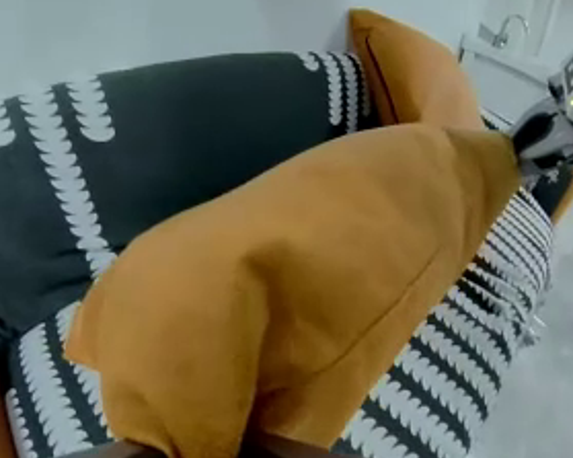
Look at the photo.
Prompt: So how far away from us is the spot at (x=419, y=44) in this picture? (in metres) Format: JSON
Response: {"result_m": 0.719}

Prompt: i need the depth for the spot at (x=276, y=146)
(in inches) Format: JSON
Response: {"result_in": 24.3}

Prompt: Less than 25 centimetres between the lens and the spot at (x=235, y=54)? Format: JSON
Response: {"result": false}

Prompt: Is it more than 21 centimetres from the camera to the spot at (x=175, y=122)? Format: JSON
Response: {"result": true}

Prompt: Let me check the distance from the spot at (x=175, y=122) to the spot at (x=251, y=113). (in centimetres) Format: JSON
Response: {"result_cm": 15.3}

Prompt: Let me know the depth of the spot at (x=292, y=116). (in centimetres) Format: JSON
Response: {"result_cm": 63.0}

